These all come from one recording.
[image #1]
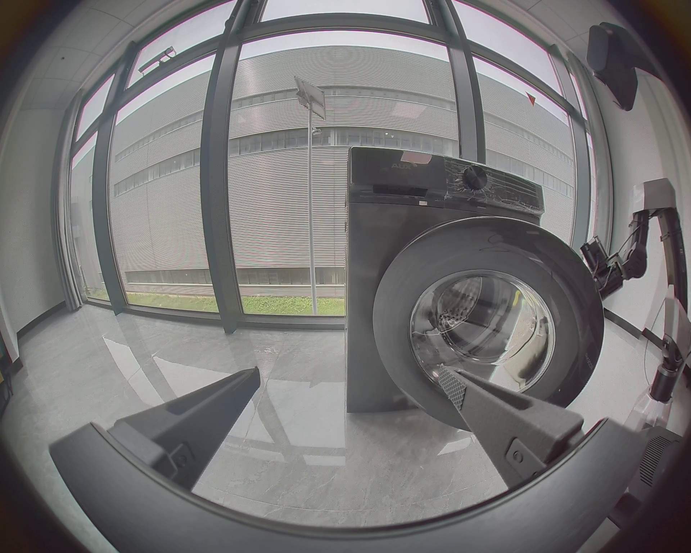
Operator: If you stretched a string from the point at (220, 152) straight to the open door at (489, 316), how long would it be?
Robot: about 145.3 centimeters
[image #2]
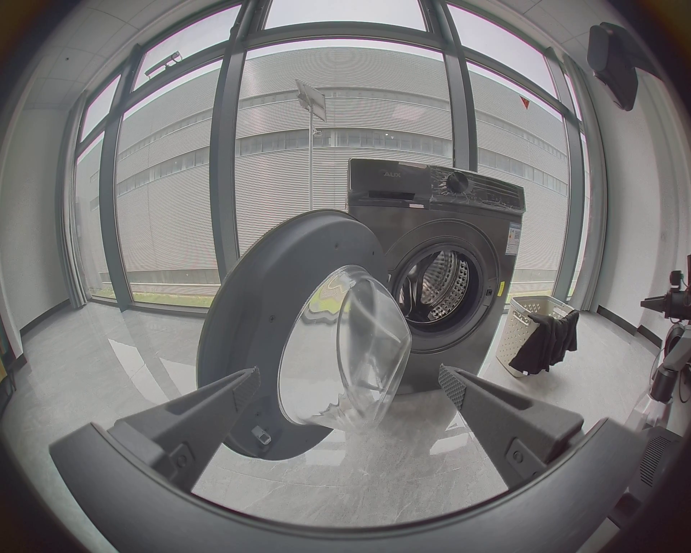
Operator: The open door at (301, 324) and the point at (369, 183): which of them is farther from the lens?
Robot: the point at (369, 183)
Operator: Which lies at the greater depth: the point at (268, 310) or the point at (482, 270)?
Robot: the point at (482, 270)
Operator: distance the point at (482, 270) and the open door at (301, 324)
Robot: about 58.2 centimeters
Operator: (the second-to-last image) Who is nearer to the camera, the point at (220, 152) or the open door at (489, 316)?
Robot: the open door at (489, 316)
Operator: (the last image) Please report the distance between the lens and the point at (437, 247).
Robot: about 48.8 centimeters
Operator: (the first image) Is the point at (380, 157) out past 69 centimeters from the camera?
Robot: no
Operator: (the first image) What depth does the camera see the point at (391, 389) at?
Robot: about 55.0 centimeters
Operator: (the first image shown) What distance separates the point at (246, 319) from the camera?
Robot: about 115.1 centimeters
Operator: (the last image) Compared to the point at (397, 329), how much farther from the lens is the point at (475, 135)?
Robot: about 45.8 centimeters
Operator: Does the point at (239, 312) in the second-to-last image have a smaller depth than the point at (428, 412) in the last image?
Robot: no
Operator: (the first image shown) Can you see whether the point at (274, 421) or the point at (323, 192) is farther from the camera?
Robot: the point at (323, 192)
